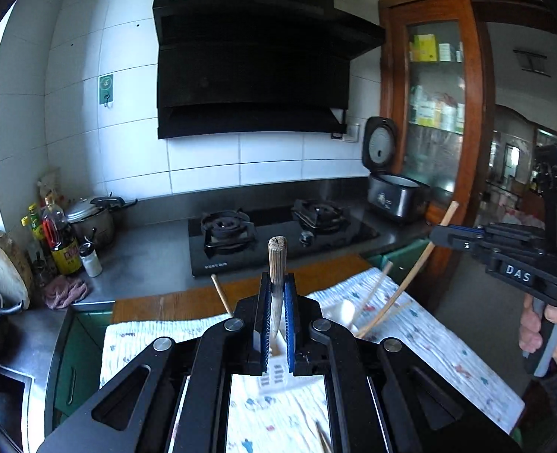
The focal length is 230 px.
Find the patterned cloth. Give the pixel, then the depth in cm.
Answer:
(425,334), 42.4 cm

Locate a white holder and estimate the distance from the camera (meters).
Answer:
(276, 371), 0.294 meters

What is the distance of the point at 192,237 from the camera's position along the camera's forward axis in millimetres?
862

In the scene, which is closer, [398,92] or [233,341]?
[233,341]

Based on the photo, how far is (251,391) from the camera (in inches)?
13.24

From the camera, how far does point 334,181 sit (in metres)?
1.250

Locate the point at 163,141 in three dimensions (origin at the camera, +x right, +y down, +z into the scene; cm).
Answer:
(-49.8, -36.6, 86.1)

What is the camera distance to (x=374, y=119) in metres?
0.994

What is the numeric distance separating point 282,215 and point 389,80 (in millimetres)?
1028

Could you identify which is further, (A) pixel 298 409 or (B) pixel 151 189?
(B) pixel 151 189

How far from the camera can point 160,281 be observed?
0.620 meters

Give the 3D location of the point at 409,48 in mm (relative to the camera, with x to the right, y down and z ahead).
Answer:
(761, -1018, 859)

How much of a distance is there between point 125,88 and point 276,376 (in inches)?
43.65

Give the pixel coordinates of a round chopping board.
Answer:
(0, 263)

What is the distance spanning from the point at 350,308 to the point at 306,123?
35.37 inches

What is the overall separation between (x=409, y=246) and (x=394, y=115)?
30.40 inches

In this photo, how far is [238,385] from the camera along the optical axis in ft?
1.139

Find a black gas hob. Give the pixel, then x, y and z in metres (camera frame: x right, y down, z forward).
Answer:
(260,249), at (-0.062, 0.079, 0.809)

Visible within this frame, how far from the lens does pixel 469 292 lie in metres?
1.043

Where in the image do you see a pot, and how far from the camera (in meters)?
(93,219), 0.673 meters

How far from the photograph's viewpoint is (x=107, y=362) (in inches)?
12.91

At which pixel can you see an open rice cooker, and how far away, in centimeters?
(392, 188), 96.6 centimeters

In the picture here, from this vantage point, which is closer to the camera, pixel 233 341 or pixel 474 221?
pixel 233 341
